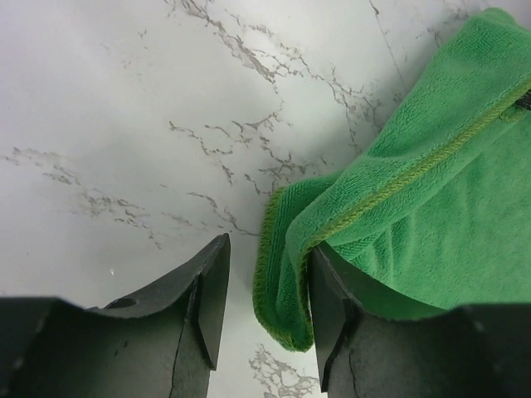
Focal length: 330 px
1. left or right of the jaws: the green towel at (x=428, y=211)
right
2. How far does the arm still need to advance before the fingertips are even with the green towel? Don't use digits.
four centimetres
